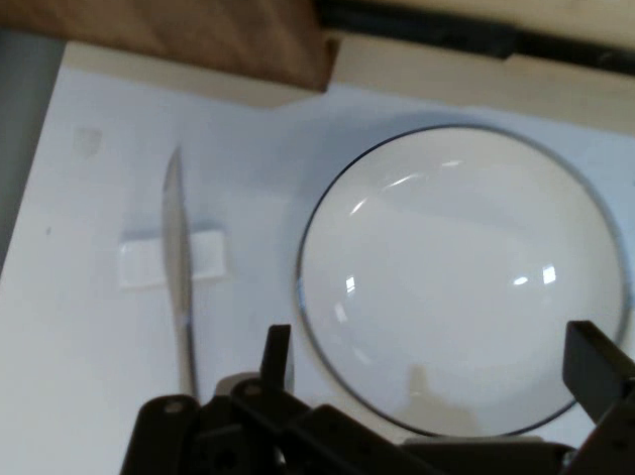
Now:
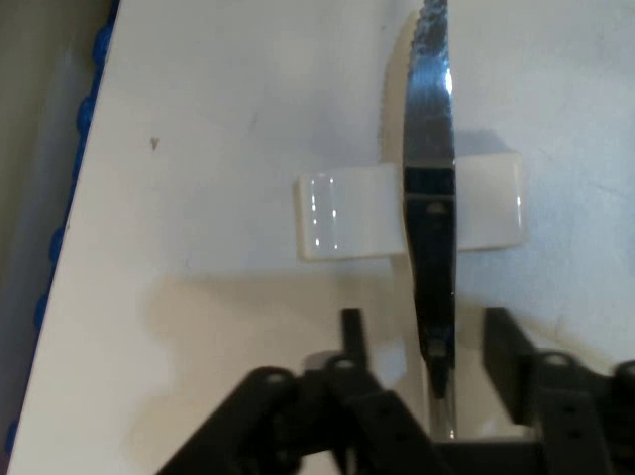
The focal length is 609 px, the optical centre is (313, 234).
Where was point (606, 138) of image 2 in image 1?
[273, 222]
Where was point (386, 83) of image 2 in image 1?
[168, 196]
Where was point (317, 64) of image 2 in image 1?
[134, 187]
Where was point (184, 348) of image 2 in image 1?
[57, 341]
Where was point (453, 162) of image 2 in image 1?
[188, 236]
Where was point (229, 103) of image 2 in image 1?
[88, 208]
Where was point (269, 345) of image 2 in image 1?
[102, 337]
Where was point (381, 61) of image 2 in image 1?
[166, 185]
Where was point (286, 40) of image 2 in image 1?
[119, 175]
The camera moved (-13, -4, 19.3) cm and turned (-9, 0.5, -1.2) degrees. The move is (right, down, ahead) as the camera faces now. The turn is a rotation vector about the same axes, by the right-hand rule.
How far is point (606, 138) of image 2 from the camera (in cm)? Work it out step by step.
Match in image 1: (273, 222)
Lens distortion: small
With the camera's turn undone = (273, 222) rotated by (9, -0.5, 1.2) degrees = (268, 124)
Disparity in x = 268 − 606 = -338 px
Pixels from centre = 268 − 313 = -45 px
Depth = (focal length × move right − pixels from centre × move ahead) / disparity = (609 × (-13) − (-45) × 19.3) / (-338) = (-7917 − (-868.5)) / (-338) = -7048.5 / (-338) = 20.9 cm
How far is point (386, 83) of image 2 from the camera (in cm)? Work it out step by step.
Match in image 1: (168, 196)
Lens distortion: small
With the camera's turn undone = (168, 196) rotated by (9, -0.5, 1.2) degrees = (161, 95)
Disparity in x = 161 − 386 = -225 px
Pixels from centre = 161 − 313 = -152 px
Depth = (focal length × move right − pixels from centre × move ahead) / disparity = (609 × (-13) − (-152) × 19.3) / (-225) = (-7917 − (-2933.6)) / (-225) = -4983.4 / (-225) = 22.1 cm
